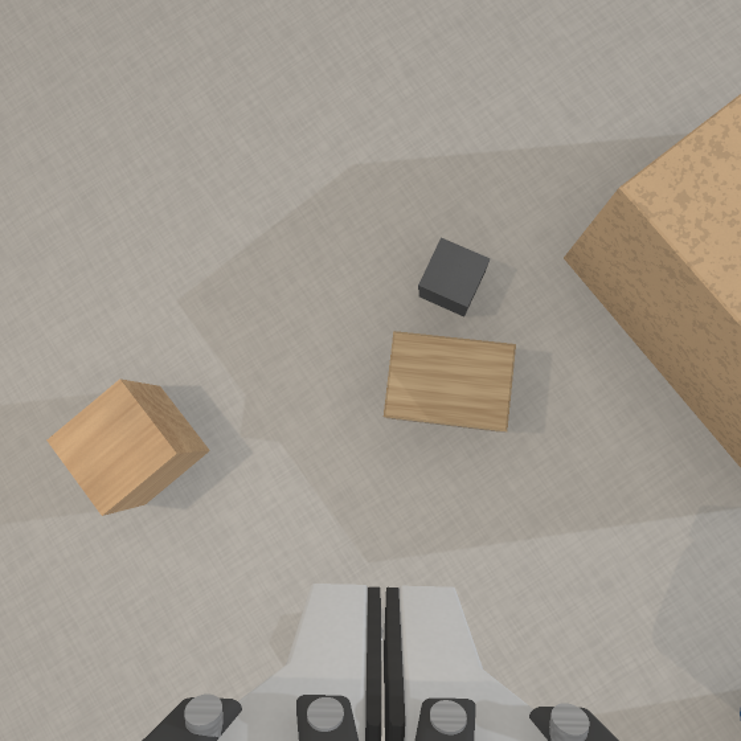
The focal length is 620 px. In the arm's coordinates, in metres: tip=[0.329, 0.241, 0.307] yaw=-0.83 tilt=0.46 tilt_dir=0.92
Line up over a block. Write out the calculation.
Block: at (450, 381)
Where the gripper would land: (410, 495)
Offset right in the image ≈ 0.018 m
Offset up in the image ≈ 0.055 m
Image right, in the arm's axes = (cos(yaw), sin(yaw)) = (cos(-0.83), sin(-0.83)) = (0.675, -0.738)
Image up, in the arm's axes = (-sin(yaw), cos(yaw)) = (0.738, 0.675)
Move = offset right × image right + offset up × image up = 0.018 × (0.675, -0.738) + 0.055 × (0.738, 0.675) = (0.053, 0.024) m
Target = tip + move = (0.329, 0.241) + (0.053, 0.024) = (0.382, 0.265) m
Length of the move = √(0.053² + 0.024²) = 0.058 m
Lined up already (within 0.02 m)? 0.058 ≥ 0.02, so no
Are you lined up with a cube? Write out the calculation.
Cube: at (127, 446)
Where the gripper would land: (410, 495)
Offset right in the image ≈ -0.129 m
Offset up in the image ≈ 0.022 m
Image right, in the arm's axes = (cos(yaw), sin(yaw)) = (cos(-0.83), sin(-0.83)) = (0.675, -0.738)
Image up, in the arm's axes = (-sin(yaw), cos(yaw)) = (0.738, 0.675)
Move = offset right × image right + offset up × image up = -0.129 × (0.675, -0.738) + 0.022 × (0.738, 0.675) = (-0.071, 0.110) m
Target = tip + move = (0.329, 0.241) + (-0.071, 0.110) = (0.258, 0.351) m
Length of the move = √((-0.071)² + 0.110²) = 0.131 m
Lined up (within 0.02 m)? 0.131 ≥ 0.02, so no
